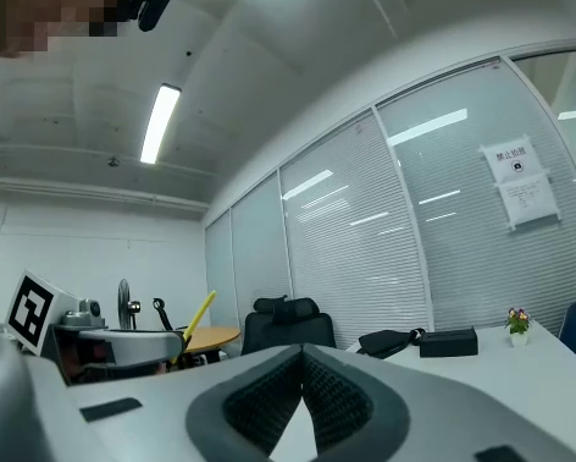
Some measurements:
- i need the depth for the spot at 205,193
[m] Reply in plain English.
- Estimated at 3.50 m.
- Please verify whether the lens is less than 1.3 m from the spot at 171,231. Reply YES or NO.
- NO
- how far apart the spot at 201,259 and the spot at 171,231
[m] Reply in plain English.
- Roughly 0.75 m.
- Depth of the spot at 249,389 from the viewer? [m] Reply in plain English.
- The spot at 249,389 sits about 0.06 m away.
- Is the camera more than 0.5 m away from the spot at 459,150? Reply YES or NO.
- YES
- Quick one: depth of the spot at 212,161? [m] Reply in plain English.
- It's about 3.34 m away.
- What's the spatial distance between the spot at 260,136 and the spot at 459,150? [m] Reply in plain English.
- Around 2.13 m, point to point.
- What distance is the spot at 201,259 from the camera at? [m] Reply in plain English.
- I'd say 3.17 m.
